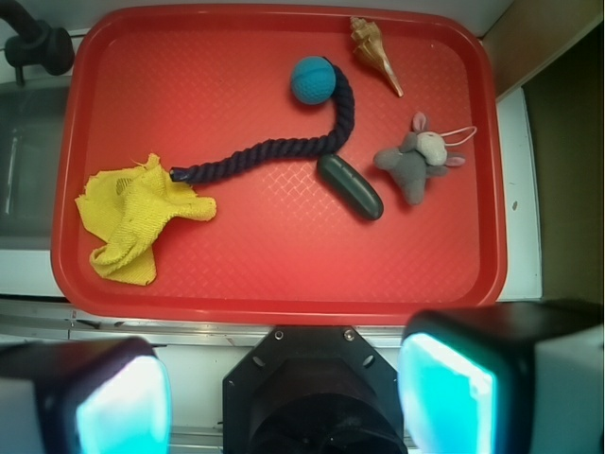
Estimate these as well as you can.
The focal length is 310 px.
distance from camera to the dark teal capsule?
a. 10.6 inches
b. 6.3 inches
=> a. 10.6 inches
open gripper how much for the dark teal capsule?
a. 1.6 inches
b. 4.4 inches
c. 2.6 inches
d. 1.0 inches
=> d. 1.0 inches
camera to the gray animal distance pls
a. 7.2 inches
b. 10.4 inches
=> b. 10.4 inches
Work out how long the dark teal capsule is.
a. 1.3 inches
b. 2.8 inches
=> b. 2.8 inches
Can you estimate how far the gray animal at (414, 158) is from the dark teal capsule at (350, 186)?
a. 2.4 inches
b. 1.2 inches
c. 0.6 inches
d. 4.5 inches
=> a. 2.4 inches
